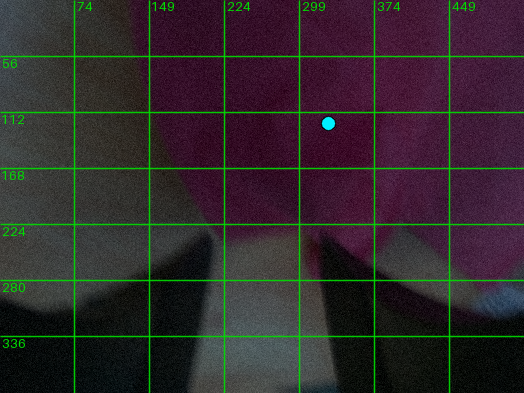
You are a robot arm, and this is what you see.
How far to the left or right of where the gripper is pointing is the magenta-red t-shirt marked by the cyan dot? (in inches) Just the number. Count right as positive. 1.2
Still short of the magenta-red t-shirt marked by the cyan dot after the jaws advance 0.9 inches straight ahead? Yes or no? yes
